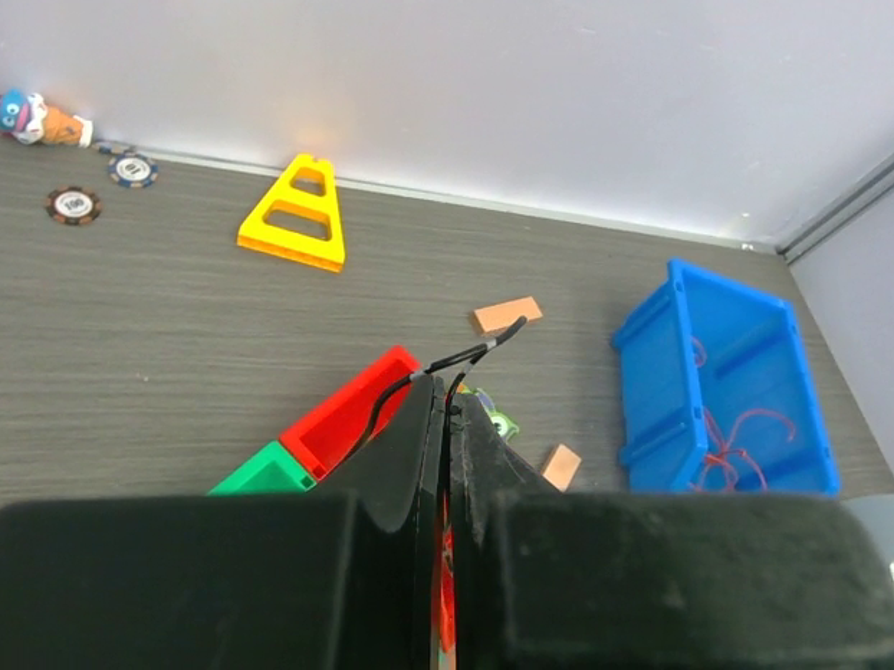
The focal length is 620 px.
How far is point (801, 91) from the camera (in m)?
0.676
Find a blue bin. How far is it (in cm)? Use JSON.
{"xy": [707, 342], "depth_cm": 69.4}
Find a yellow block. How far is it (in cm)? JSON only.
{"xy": [263, 237], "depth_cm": 55.5}
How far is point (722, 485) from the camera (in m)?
0.614
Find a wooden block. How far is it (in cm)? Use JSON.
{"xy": [496, 317], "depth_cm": 61.6}
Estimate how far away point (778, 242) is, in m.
0.930
